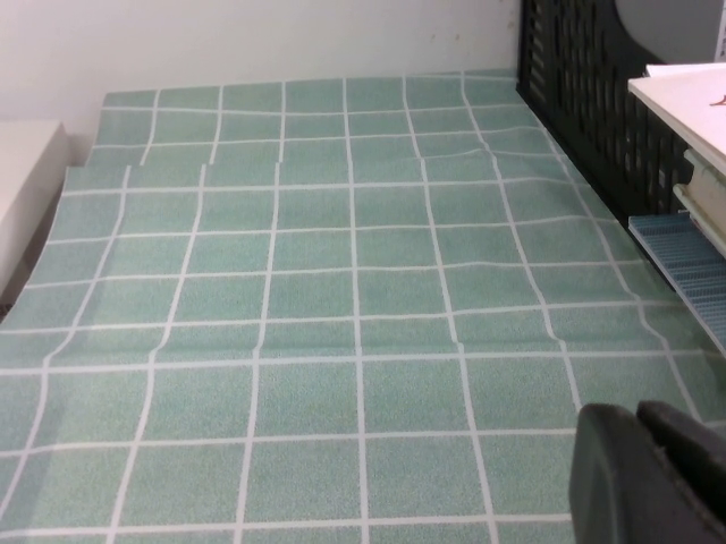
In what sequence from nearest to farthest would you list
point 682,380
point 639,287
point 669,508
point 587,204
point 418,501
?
1. point 669,508
2. point 418,501
3. point 682,380
4. point 639,287
5. point 587,204

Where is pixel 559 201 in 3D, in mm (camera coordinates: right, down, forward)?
(120, -49, 429)

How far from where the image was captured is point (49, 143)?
46.9 cm

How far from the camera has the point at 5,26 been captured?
1.679ft

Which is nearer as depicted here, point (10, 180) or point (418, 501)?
point (418, 501)

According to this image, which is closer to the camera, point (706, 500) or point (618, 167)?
point (706, 500)

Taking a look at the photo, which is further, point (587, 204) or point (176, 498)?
point (587, 204)

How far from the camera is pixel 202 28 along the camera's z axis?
20.77 inches

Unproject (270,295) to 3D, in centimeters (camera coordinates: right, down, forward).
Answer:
(-5.1, 0.8, 36.8)

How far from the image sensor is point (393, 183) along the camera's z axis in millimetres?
448

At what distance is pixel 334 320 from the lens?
35.3cm

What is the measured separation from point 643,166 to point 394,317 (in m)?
0.161

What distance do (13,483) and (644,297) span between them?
30.7 cm

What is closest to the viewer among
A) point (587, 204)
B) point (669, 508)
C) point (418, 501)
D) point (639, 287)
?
point (669, 508)

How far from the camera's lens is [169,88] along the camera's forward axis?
551mm

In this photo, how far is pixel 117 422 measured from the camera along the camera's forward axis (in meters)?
0.307

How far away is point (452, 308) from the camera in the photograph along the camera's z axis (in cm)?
35.8

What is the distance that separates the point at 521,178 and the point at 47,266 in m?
0.292

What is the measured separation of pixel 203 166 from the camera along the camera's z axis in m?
0.463

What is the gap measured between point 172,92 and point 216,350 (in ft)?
0.946

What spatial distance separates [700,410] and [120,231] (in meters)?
0.323

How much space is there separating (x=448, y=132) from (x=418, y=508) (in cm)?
30.9

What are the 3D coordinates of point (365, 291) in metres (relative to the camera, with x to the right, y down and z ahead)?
(0.000, 0.007, 0.369)
